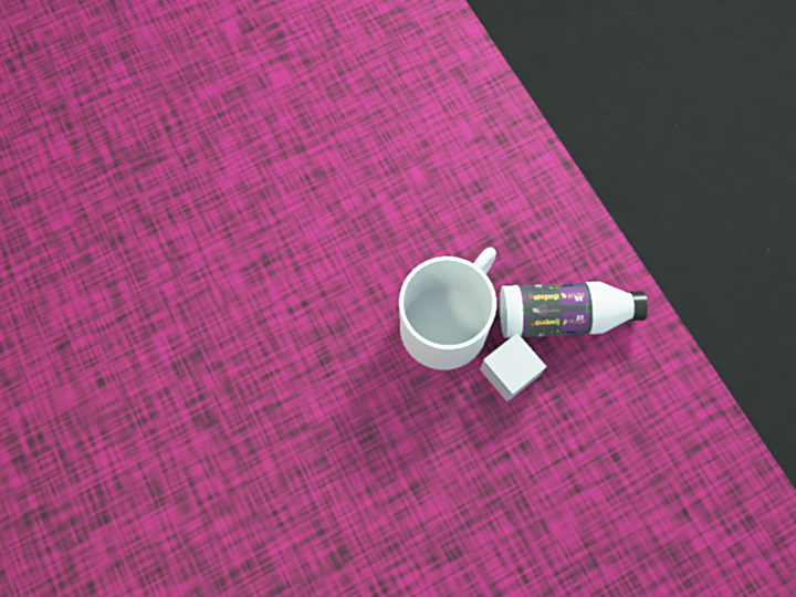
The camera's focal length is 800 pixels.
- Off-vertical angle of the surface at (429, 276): 0°
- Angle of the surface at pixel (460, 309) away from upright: 90°
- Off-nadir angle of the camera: 18°
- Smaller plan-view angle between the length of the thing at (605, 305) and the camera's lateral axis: 3°
